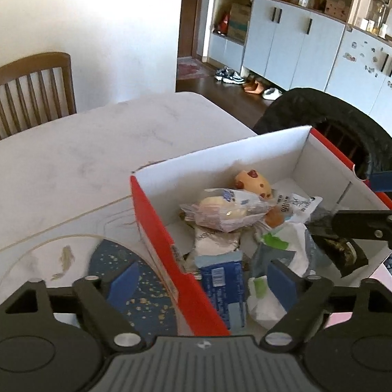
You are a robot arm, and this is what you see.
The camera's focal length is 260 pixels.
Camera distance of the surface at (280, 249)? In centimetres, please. ~27 cm
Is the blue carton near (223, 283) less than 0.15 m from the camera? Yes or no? No
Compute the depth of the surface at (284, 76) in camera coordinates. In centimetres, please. ~200 cm
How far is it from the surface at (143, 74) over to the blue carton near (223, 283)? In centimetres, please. ~120 cm
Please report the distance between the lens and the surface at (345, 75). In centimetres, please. ~149 cm
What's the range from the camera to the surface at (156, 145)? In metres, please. ~0.46 m
